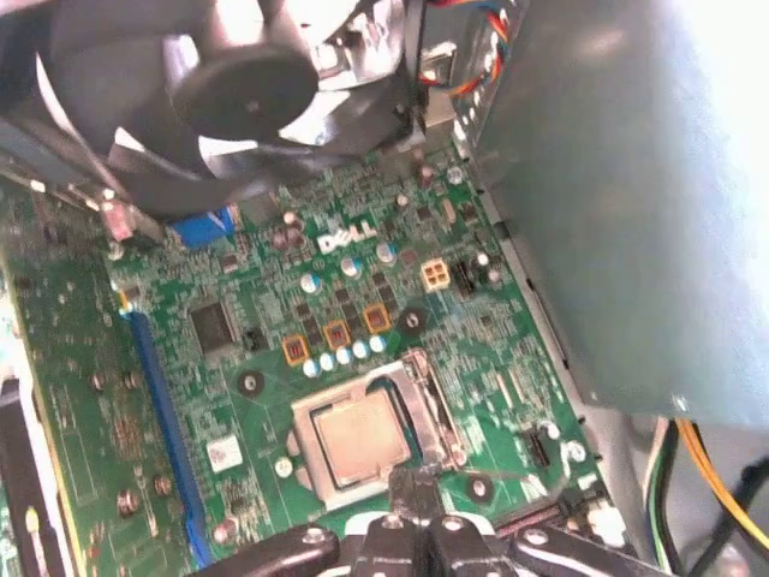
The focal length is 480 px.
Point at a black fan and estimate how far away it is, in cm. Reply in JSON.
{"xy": [212, 102], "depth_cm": 11.5}
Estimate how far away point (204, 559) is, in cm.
18.1
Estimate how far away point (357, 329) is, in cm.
20.8
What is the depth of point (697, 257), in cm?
11.0
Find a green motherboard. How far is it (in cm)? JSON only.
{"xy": [351, 339], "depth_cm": 20.7}
